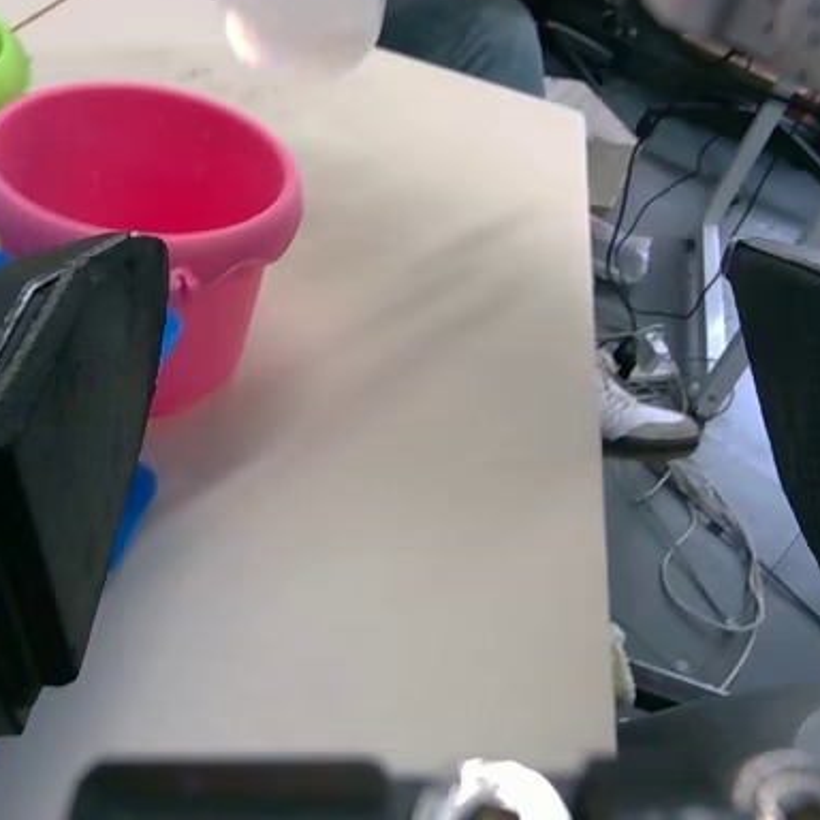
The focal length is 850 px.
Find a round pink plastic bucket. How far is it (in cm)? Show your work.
Pixel: (238, 188)
Opposite edges: (45, 90), (251, 318)
Span in the image = √((251 − 45)² + (318 − 90)²) = 307 px
Actual span ≈ 11.4 cm
Depth = focal length × actual span / span in the image = 850 × 11.4 / 307 = 31.6 cm
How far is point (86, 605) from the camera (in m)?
0.073
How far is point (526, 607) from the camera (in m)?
0.301
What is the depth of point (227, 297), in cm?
29.8
